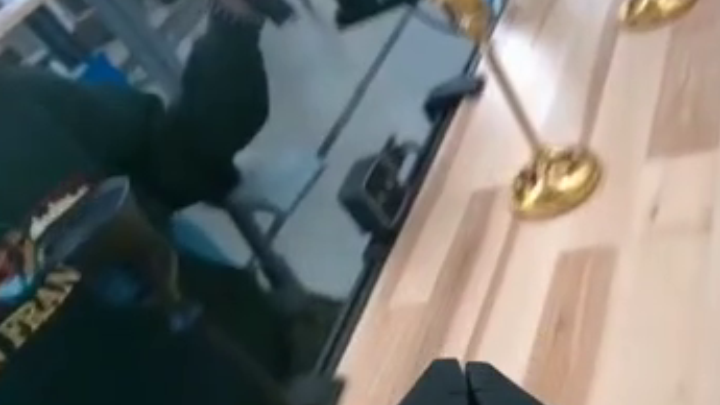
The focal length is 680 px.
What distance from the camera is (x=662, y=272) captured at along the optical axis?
357 mm

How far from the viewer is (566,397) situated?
0.331 metres

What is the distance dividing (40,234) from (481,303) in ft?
0.968

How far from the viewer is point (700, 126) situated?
0.427 m

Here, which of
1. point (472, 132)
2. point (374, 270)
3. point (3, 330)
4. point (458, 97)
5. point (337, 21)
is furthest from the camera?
point (337, 21)

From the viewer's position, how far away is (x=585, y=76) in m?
0.544

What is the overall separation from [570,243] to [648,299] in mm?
73

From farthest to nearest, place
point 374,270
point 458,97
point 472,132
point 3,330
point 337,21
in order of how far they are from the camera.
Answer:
1. point 337,21
2. point 458,97
3. point 472,132
4. point 374,270
5. point 3,330

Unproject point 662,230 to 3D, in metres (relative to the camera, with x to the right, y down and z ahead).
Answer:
(0.174, 0.016, 0.380)

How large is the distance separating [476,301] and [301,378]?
0.433 feet

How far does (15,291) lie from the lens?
44.2 cm

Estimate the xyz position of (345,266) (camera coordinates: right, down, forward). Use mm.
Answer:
(-11, 50, 525)

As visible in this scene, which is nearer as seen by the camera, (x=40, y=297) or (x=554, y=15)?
(x=40, y=297)

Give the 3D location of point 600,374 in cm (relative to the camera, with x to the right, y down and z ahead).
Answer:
(12.1, 8.7, 33.0)

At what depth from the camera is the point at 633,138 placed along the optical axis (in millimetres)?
454

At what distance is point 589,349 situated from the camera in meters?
0.346

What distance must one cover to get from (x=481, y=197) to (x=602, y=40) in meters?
0.189

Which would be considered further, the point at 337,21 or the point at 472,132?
the point at 337,21

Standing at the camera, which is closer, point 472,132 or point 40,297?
point 40,297

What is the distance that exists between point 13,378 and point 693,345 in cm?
39.9

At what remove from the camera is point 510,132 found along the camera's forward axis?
21.28 inches

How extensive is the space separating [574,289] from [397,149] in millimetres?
218

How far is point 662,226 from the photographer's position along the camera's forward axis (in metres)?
0.381
